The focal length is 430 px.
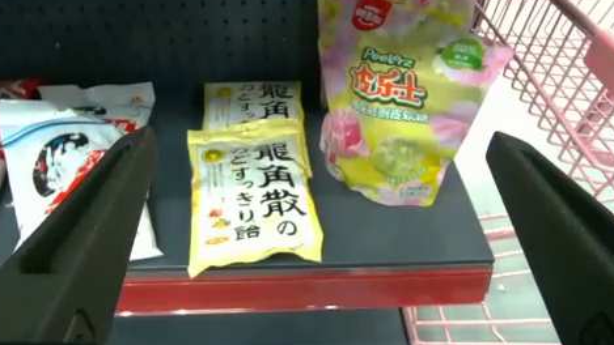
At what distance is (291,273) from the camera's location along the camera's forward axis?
1.298 ft

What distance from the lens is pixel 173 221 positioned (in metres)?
0.423

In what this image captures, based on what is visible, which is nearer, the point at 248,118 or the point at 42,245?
the point at 42,245

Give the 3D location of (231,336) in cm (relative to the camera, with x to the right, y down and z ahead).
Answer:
(-12.9, 27.5, 72.2)

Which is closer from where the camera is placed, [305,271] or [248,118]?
[305,271]

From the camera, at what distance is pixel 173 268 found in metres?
0.386

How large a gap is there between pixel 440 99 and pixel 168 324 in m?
0.596

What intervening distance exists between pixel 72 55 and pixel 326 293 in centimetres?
42.2

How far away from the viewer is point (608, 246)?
94 mm

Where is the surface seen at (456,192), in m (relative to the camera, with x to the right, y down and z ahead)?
(0.159, 0.022, 0.470)

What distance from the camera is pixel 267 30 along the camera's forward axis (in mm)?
516

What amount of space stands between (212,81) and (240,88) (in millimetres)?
44

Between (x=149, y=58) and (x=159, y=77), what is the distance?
0.096 ft

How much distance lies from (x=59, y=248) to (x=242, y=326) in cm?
69.7

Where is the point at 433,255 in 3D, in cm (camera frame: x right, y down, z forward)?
(11.9, 7.9, 41.5)

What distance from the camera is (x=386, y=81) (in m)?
0.385

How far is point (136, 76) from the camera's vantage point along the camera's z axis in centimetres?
54.8

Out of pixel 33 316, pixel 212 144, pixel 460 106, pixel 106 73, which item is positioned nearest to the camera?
pixel 33 316

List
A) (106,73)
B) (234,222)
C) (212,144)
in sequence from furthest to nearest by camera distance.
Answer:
(106,73), (212,144), (234,222)

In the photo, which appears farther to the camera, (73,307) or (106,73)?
(106,73)

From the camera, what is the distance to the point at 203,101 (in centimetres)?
54.9

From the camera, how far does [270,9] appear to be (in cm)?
49.8

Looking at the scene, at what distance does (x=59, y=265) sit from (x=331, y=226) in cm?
36.0
